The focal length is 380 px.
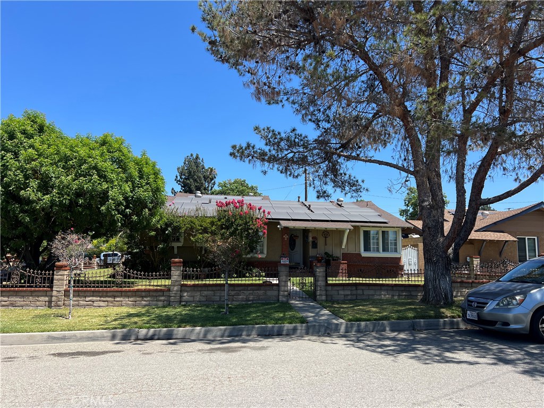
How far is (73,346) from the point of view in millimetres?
7504

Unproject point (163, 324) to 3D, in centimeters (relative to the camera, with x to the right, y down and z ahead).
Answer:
(-246, 275, 867)

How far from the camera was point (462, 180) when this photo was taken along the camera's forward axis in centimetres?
1029

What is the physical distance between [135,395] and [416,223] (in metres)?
23.7

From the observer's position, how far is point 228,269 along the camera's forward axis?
9969 millimetres

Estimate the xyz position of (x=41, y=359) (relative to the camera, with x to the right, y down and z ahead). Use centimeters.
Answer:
(-392, 265, 646)

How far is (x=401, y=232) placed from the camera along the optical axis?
2050 centimetres

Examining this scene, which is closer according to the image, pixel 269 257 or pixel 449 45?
pixel 449 45

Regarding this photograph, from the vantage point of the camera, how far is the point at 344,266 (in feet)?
60.1

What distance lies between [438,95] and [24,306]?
12.3m

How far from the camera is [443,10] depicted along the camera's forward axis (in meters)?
9.23

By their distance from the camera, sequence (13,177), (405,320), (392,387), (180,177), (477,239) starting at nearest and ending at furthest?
(392,387) < (405,320) < (13,177) < (477,239) < (180,177)

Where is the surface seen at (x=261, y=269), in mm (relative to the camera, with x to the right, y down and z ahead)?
(-483, 3058, 17750)

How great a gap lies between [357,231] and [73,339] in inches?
587

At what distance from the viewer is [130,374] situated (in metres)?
5.46

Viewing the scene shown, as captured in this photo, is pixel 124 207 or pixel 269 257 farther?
pixel 269 257

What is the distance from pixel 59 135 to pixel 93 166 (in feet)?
9.59

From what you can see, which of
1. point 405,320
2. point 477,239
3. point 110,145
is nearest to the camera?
point 405,320

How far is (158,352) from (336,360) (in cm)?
321

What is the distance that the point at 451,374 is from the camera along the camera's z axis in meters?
5.34

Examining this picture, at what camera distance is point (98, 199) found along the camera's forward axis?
38.9 feet

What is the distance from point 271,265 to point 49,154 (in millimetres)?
10934

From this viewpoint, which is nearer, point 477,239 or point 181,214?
point 181,214
